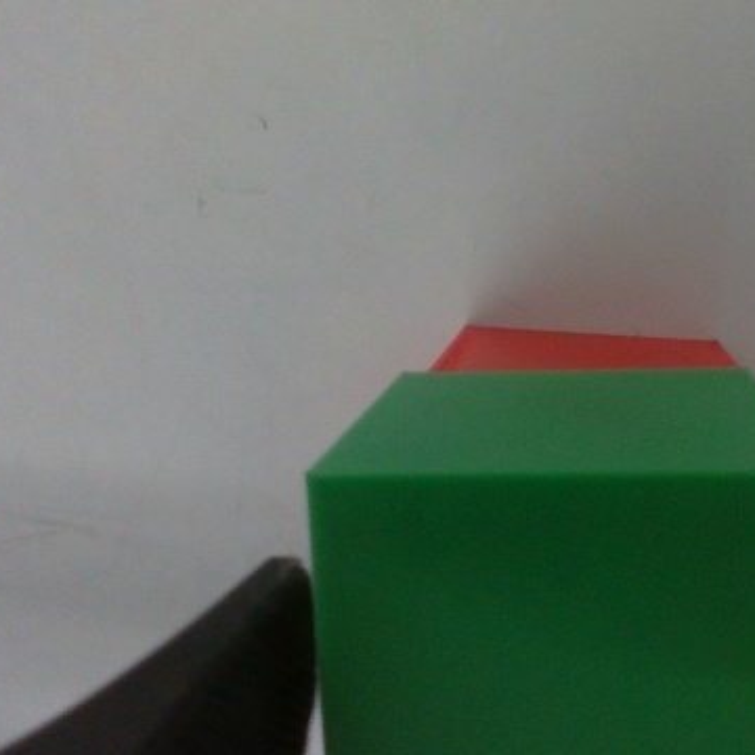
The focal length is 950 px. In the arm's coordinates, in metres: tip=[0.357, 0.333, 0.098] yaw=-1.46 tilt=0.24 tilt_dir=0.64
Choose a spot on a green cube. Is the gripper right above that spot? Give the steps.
Green cube: pixel (573, 577)
Spot straight below the gripper: (562, 629)
Gap right in the picture: about 0.002 m
Gap up in the picture: about 0.015 m
Picture right, in the arm's axes = (cos(yaw), sin(yaw)) = (cos(-1.46), sin(-1.46)) = (0.111, -0.994)
Picture up, in the arm's axes = (-sin(yaw), cos(yaw)) = (0.994, 0.111)
Move = gap right * picture right + gap up * picture up = 0.002 * (0.111, -0.994) + 0.015 * (0.994, 0.111) = (0.015, 0.000) m
Target = tip + move = (0.357, 0.333) + (0.015, 0.000) = (0.372, 0.333) m
Distance to move = sqrt(0.015^2 + 0.000^2) = 0.015 m
Lined up (within 0.02 m)? 0.015 < 0.02, so yes
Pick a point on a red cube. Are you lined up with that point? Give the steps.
Red cube: pixel (584, 351)
Spot straight below the gripper: (562, 629)
Gap right in the picture: about -0.001 m
Gap up in the picture: about 0.027 m
Picture right, in the arm's axes = (cos(yaw), sin(yaw)) = (cos(-1.46), sin(-1.46)) = (0.111, -0.994)
Picture up, in the arm's axes = (-sin(yaw), cos(yaw)) = (0.994, 0.111)
Move = gap right * picture right + gap up * picture up = -0.001 * (0.111, -0.994) + 0.027 * (0.994, 0.111) = (0.027, 0.004) m
Target = tip + move = (0.357, 0.333) + (0.027, 0.004) = (0.384, 0.337) m
Distance to move = sqrt(0.027^2 + 0.004^2) = 0.027 m
Lined up (within 0.02 m)? 0.027 >= 0.02, so no
